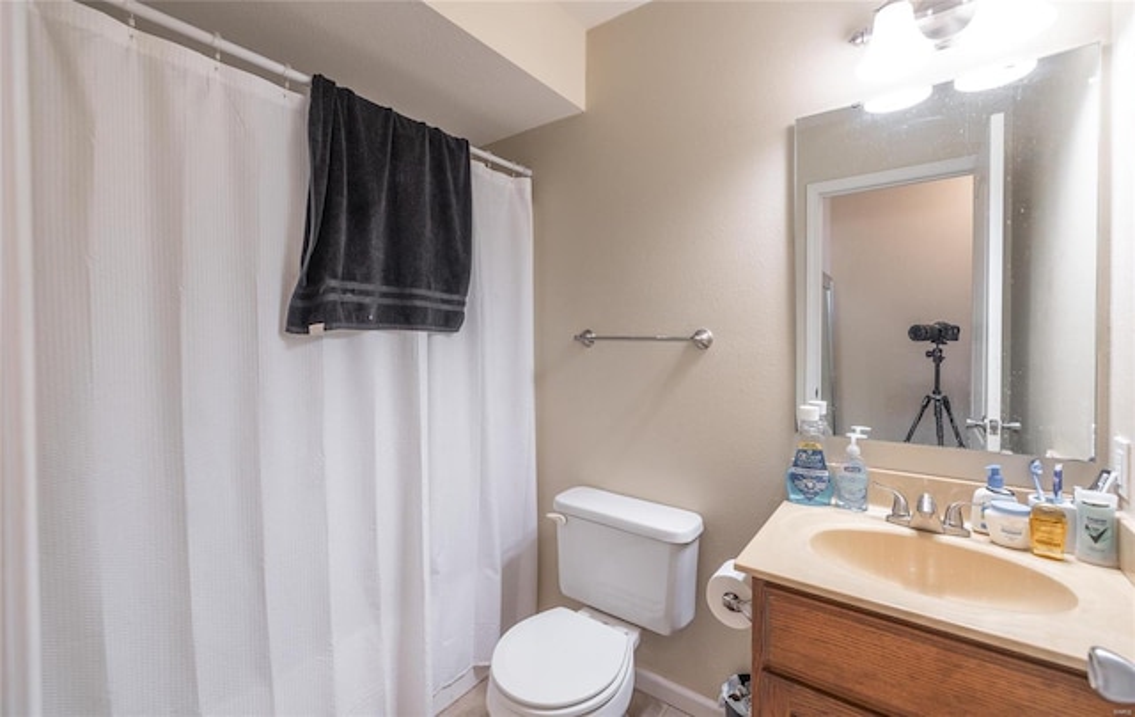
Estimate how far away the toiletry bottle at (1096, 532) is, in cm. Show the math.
Opposite edges: (1096, 490), (1096, 565)
Actual span ≈ 14.4 cm
Span in the image = 565 − 490 = 75 px
Focal length ≈ 490 px
Distance from the camera = focal length × actual span / span in the image = 490 × 14.4 / 75 = 94.1 cm
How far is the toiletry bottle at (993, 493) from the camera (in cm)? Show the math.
Opposite edges: (1002, 470), (972, 531)
Actual span ≈ 15.0 cm
Span in the image = √((1002 − 972)² + (531 − 470)²) = 68 px
Distance from the camera = focal length × actual span / span in the image = 490 × 15.0 / 68 = 108.1 cm
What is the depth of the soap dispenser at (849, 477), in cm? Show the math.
Opposite edges: (853, 431), (853, 511)
Actual span ≈ 20.1 cm
Span in the image = 511 − 431 = 80 px
Distance from the camera = focal length × actual span / span in the image = 490 × 20.1 / 80 = 123.1 cm
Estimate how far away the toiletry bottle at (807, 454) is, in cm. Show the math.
Opposite edges: (809, 403), (809, 505)
Actual span ≈ 27.0 cm
Span in the image = 505 − 403 = 102 px
Distance from the camera = focal length × actual span / span in the image = 490 × 27.0 / 102 = 129.7 cm
